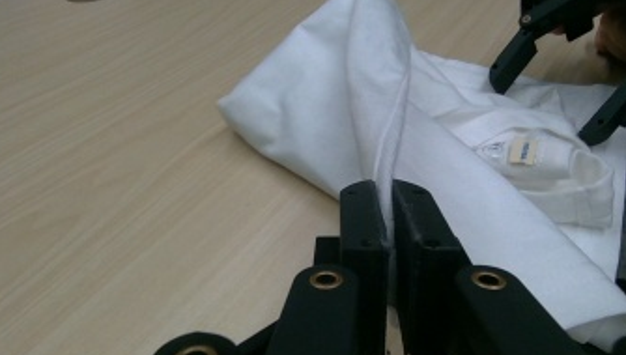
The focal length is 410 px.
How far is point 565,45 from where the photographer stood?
0.322 m

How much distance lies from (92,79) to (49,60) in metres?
0.058

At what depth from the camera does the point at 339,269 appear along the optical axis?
73 mm

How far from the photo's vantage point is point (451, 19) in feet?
1.207

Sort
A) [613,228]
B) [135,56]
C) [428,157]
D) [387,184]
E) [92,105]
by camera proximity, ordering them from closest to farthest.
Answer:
1. [387,184]
2. [428,157]
3. [613,228]
4. [92,105]
5. [135,56]

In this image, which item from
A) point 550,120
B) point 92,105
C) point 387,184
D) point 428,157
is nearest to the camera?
point 387,184

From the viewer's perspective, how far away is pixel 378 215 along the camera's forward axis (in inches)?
3.51

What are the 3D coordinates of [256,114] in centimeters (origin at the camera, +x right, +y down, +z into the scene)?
(-3.1, -3.6, 23.6)

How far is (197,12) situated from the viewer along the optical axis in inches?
16.10

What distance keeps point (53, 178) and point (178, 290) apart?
0.392 ft

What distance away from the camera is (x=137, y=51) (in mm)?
357

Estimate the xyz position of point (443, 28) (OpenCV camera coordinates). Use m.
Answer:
(0.117, -0.132, 0.355)

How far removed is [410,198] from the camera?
0.318 feet

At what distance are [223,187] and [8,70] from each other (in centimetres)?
24.3

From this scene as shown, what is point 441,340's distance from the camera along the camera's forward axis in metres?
0.078

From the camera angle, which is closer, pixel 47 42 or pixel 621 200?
pixel 621 200

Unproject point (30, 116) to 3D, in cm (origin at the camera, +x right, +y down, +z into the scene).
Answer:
(-19.2, -4.1, 29.3)

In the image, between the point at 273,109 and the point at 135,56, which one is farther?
the point at 135,56

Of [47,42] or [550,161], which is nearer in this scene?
[550,161]

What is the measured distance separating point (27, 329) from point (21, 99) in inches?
7.88

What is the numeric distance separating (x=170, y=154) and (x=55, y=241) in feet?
0.250

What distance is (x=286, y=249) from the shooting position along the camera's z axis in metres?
0.196

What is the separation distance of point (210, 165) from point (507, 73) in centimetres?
19.6
